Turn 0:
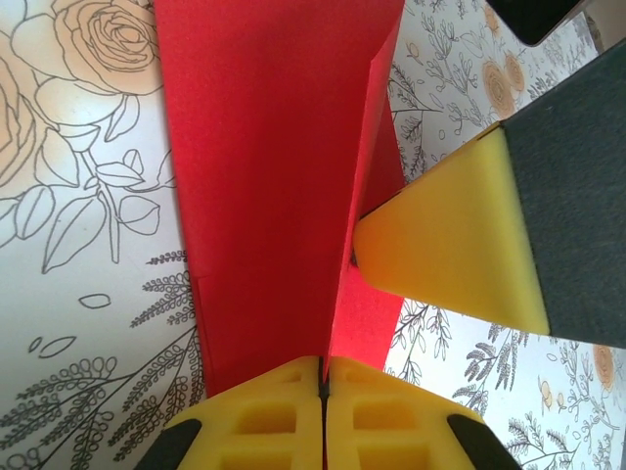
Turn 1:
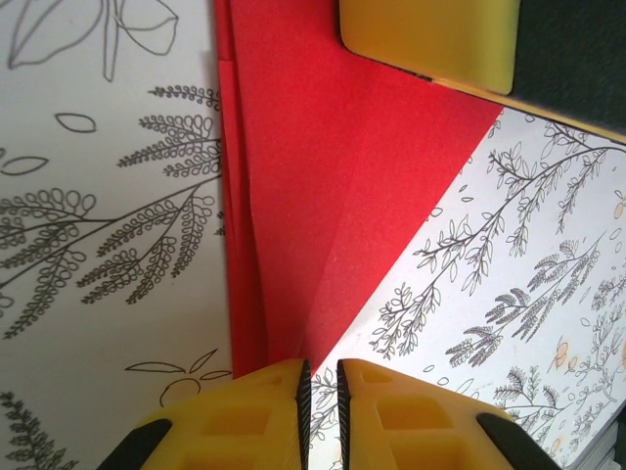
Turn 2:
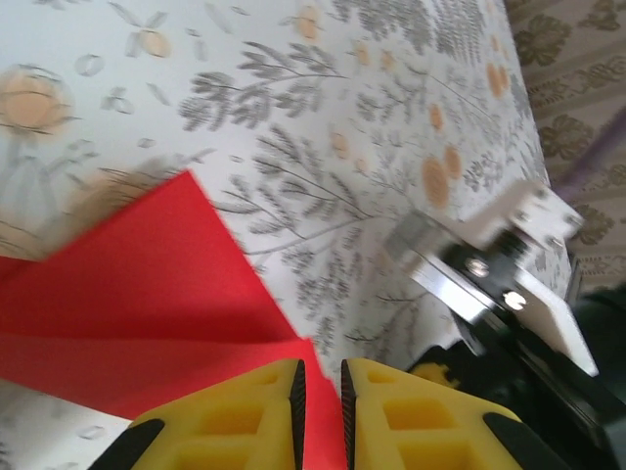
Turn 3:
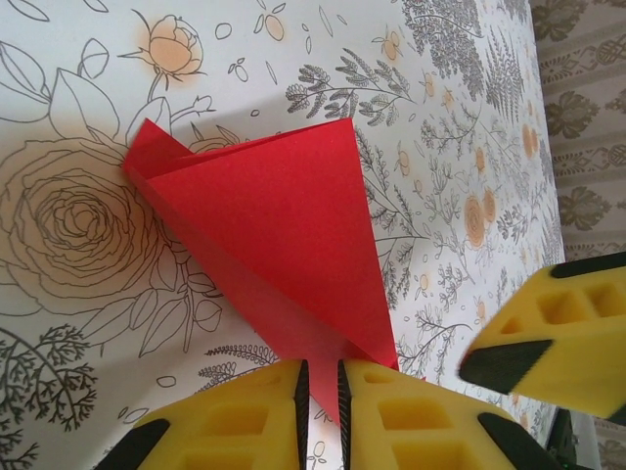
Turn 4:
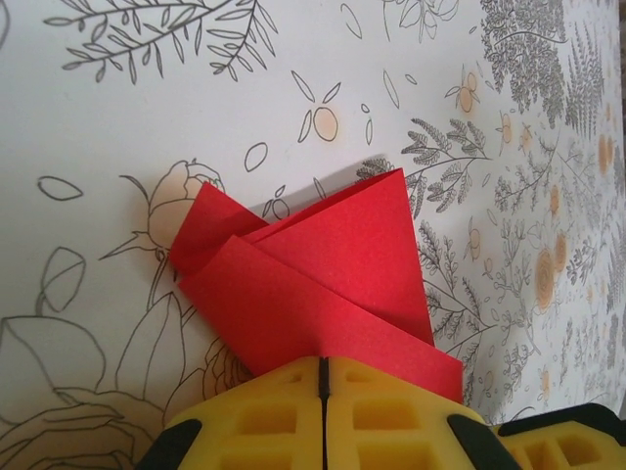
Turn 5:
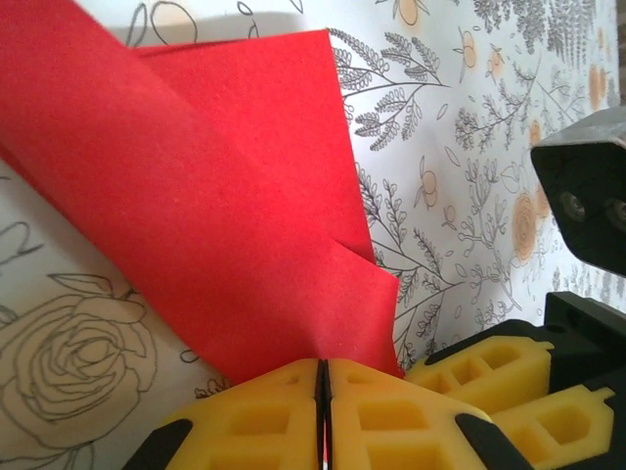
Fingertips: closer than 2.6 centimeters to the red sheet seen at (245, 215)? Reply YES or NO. NO.
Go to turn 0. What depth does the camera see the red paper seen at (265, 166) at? 10.7 centimeters.
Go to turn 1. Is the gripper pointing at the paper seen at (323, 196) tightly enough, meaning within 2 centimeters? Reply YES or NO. NO.
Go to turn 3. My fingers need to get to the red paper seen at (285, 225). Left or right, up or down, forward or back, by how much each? 1.1 centimeters left, 2.6 centimeters up, 3.2 centimeters forward.
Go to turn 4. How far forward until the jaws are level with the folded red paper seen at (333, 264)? 1.5 centimeters.
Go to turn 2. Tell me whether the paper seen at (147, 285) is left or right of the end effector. Left.
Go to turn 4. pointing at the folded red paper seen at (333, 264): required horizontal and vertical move 0.2 centimeters right, 2.3 centimeters up.
